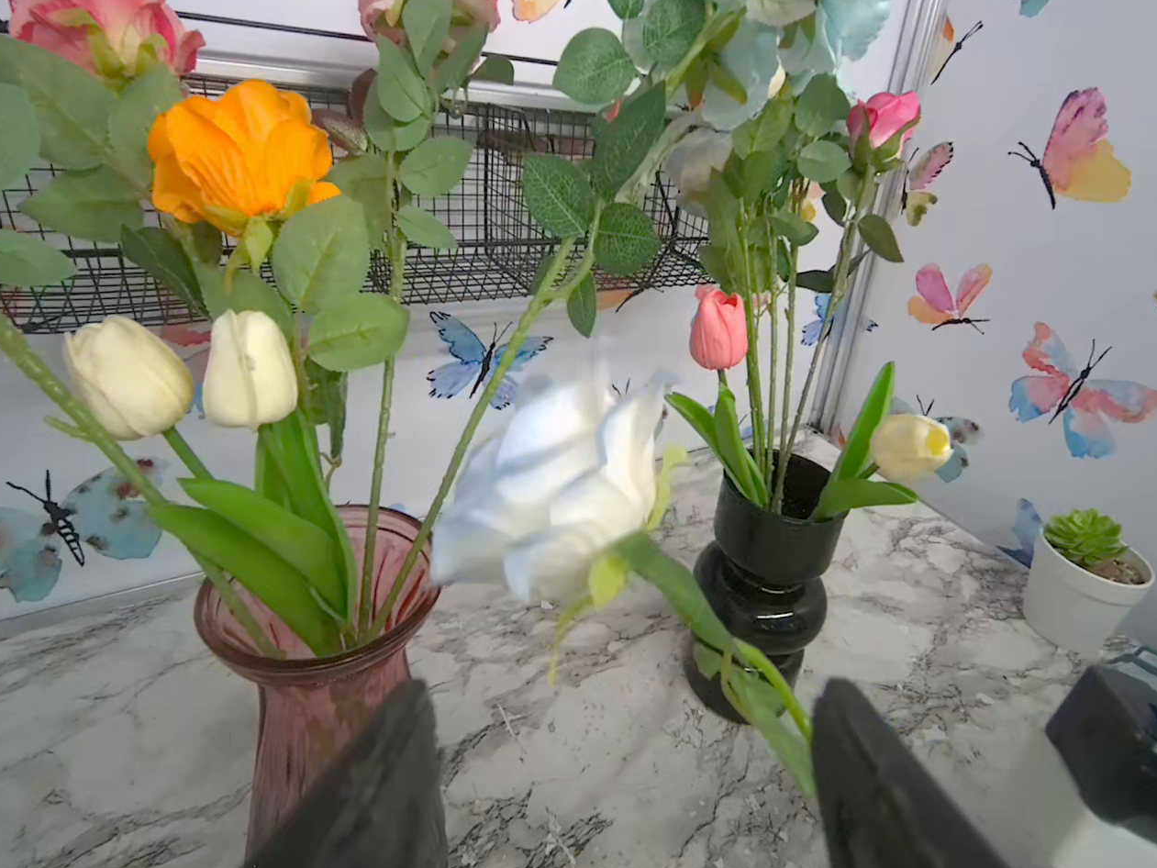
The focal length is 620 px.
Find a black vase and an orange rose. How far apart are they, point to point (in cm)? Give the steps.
Black vase: at (762, 584), depth ≈ 44.9 cm
Orange rose: at (236, 150), depth ≈ 26.6 cm
Offset in the image plane ≈ 36.2 cm
Depth offset = 44.9 - 26.6 = 18.3 cm
Distance = √(offset in the image plane² + depth offset²) = √(36.2² + 18.3²) = 40.6 cm
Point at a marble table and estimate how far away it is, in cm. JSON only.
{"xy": [7, 736], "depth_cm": 40.1}
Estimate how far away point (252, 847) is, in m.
0.292
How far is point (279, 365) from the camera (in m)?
0.241
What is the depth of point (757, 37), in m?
0.297
